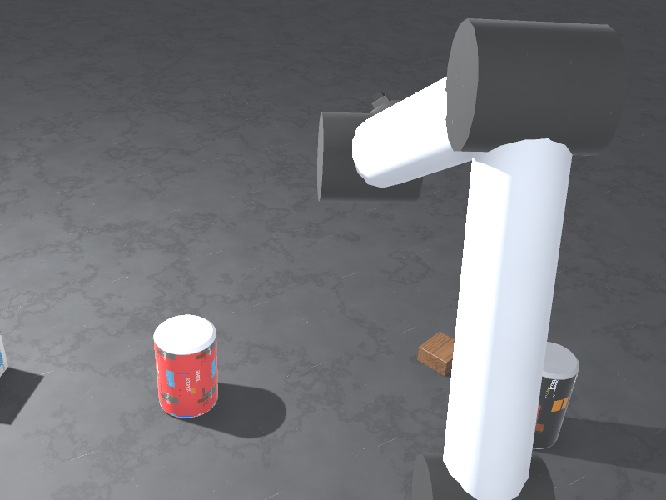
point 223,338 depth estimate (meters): 1.05
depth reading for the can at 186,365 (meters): 0.87
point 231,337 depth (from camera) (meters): 1.06
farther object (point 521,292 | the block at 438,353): block at 438,353
